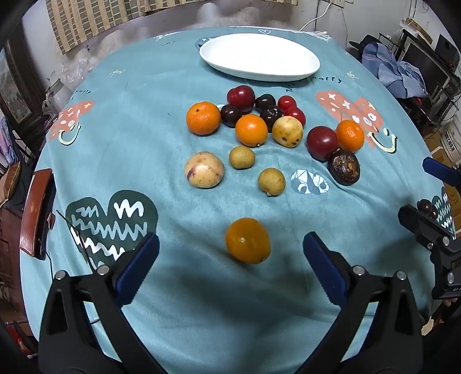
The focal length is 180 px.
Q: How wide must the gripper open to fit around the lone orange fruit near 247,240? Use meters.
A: roughly 0.04 m
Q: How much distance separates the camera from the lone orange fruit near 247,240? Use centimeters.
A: roughly 14 cm
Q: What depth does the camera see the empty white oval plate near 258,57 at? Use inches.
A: roughly 13 in
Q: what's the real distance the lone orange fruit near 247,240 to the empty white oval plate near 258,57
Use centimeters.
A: roughly 38 cm
